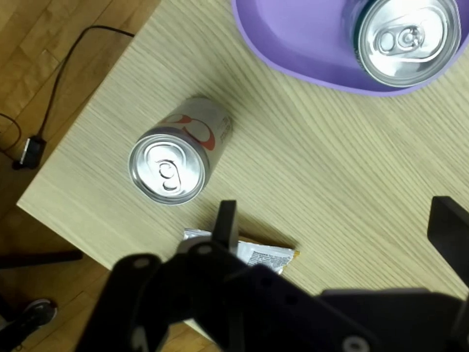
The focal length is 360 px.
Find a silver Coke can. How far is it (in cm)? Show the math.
Pixel: (170, 166)
Opposite edges: (156, 123), (210, 177)
Apparent span = √((210 − 156)² + (177 − 123)²) = 76 px
Physical span ≈ 5.0 cm
Distance = focal length × physical span ÷ apparent span = 360 × 5.0 ÷ 76 = 23.7 cm
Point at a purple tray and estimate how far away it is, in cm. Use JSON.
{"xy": [292, 44], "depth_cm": 29.9}
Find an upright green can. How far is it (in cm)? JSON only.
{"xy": [407, 41], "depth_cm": 19.2}
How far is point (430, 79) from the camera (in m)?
0.20
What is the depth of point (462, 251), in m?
0.14
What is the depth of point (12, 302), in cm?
152.7
